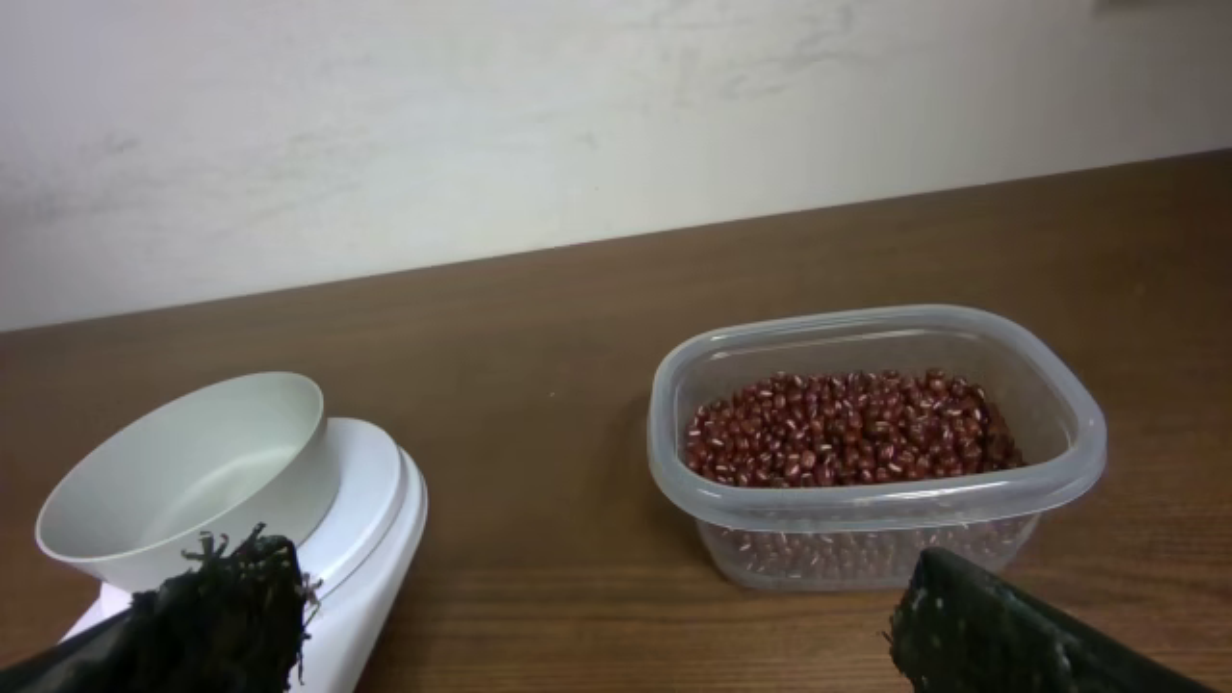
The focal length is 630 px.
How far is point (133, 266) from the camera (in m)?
0.670
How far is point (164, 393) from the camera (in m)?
0.519
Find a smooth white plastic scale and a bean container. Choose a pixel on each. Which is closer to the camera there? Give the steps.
Smooth white plastic scale: at (357, 551), depth ≈ 27.7 cm
Bean container: at (836, 538), depth ≈ 22.0 cm
Depths: 22.0 < 27.7
Closer: bean container
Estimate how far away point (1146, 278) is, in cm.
40.0
